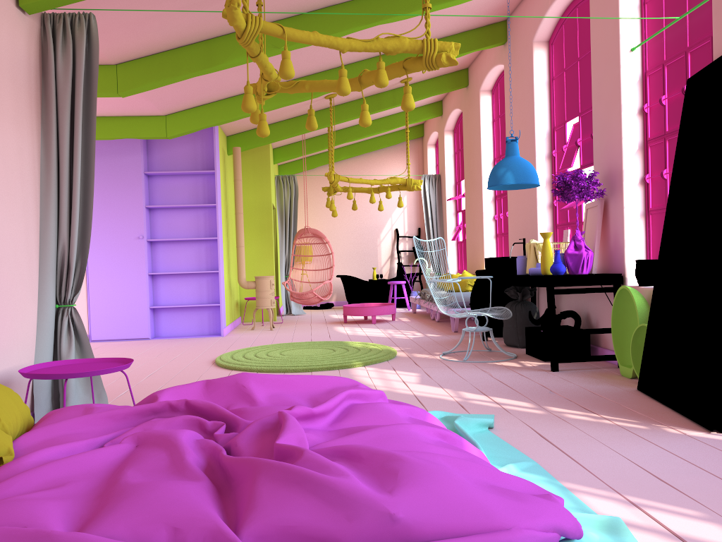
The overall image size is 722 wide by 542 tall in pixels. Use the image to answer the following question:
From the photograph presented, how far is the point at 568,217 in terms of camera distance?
23.1ft

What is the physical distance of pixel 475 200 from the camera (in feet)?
33.2

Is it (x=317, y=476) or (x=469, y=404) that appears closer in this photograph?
(x=317, y=476)

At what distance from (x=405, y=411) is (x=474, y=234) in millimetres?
7828

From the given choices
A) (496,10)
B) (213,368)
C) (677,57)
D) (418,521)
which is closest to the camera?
(418,521)

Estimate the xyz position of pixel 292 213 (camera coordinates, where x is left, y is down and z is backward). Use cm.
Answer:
(135, -128, -1237)

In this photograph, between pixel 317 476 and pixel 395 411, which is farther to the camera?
pixel 395 411

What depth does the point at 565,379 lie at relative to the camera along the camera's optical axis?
4.97m

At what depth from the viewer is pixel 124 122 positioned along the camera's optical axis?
311 inches

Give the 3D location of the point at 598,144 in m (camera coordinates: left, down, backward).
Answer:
(-2.20, -1.24, -5.79)

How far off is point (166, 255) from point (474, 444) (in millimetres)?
6863

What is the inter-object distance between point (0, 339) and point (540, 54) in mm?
6406

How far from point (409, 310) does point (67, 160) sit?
350 inches

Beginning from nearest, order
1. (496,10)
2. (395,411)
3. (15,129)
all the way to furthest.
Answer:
1. (395,411)
2. (15,129)
3. (496,10)

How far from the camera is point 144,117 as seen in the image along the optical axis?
7.92m

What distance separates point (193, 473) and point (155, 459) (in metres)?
0.19

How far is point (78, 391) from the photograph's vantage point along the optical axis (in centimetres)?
416

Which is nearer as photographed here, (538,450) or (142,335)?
(538,450)

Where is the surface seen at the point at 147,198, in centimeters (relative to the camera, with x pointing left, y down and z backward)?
(303, -112, -884)

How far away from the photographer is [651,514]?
2346mm

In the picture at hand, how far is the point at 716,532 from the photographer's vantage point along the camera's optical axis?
2175mm

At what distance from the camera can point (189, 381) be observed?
5.44 metres

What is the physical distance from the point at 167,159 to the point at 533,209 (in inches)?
202
